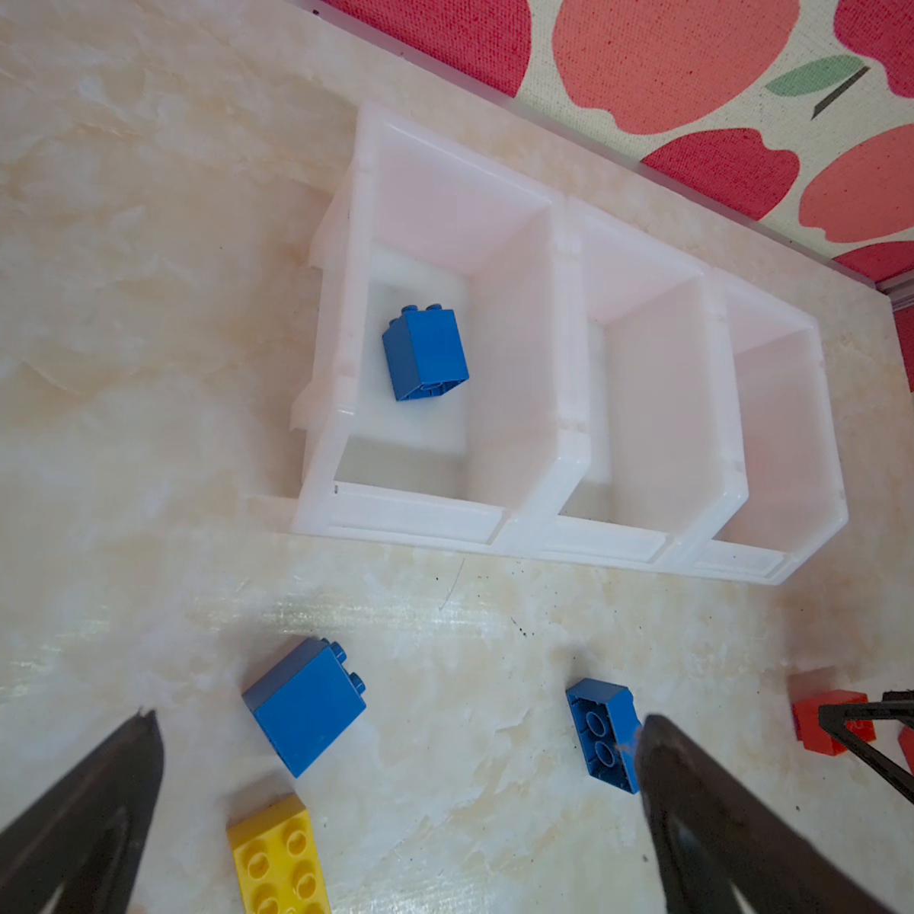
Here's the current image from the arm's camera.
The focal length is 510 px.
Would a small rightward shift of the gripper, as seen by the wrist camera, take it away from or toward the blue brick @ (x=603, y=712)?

toward

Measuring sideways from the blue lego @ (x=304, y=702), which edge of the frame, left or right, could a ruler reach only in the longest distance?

right

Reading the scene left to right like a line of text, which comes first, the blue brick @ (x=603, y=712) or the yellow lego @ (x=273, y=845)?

the yellow lego

